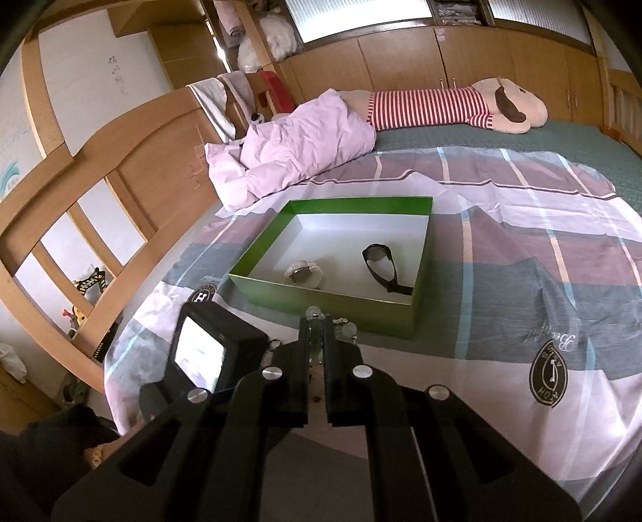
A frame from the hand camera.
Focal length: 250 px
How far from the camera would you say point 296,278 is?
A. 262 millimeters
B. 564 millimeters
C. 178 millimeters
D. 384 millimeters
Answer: D.
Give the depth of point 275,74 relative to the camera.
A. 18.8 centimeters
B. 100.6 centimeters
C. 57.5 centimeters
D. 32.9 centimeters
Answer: B.
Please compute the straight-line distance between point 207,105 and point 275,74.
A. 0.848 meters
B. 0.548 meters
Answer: B.
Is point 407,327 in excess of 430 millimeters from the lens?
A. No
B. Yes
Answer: A.
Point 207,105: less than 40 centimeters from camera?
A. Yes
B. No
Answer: B.
